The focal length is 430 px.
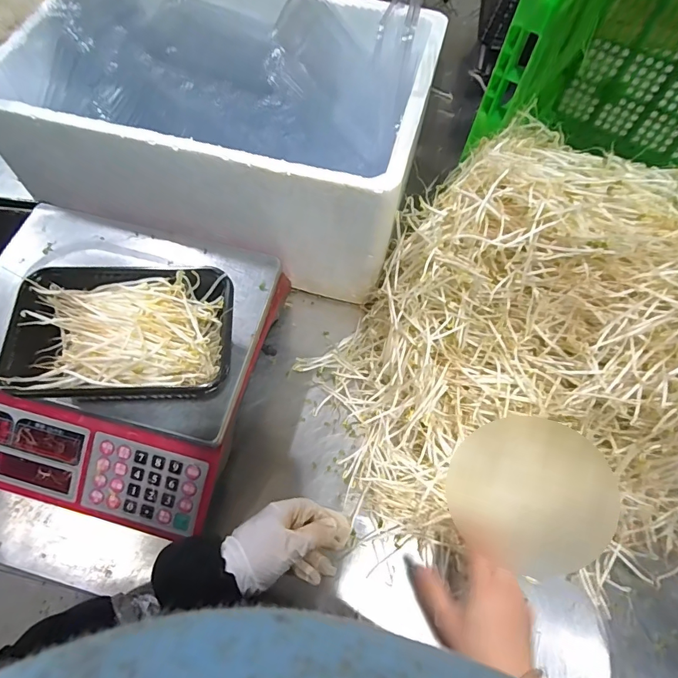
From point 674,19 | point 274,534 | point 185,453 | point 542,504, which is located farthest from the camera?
point 674,19

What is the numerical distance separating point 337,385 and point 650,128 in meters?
0.65

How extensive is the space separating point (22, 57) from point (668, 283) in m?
0.71

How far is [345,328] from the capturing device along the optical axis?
1.896 ft

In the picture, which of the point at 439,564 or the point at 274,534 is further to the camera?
the point at 439,564

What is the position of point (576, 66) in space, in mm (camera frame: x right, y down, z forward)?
(360, -412, 709)

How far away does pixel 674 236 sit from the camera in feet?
1.37

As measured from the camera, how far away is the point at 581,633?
16.38 inches

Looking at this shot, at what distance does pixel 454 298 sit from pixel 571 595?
12.84 inches

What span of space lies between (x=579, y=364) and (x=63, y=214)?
1.980ft

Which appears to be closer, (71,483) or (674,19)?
(71,483)

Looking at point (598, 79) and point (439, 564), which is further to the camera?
point (598, 79)

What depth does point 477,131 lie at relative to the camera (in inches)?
21.73

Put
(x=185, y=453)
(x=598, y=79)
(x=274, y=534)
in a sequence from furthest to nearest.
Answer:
(x=598, y=79), (x=185, y=453), (x=274, y=534)

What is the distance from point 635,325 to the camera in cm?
41.9

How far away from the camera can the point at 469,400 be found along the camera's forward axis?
0.47m

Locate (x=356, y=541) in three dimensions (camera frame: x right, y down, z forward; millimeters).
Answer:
(18, 215, 443)

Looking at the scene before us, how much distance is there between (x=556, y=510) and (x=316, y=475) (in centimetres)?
25.0

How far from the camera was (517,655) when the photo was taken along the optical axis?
330mm

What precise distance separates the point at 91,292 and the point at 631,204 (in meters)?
0.50

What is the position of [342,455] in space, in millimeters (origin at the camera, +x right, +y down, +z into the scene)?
(3, 135, 485)

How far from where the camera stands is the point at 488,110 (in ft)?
1.76

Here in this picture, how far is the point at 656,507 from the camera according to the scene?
1.478 ft
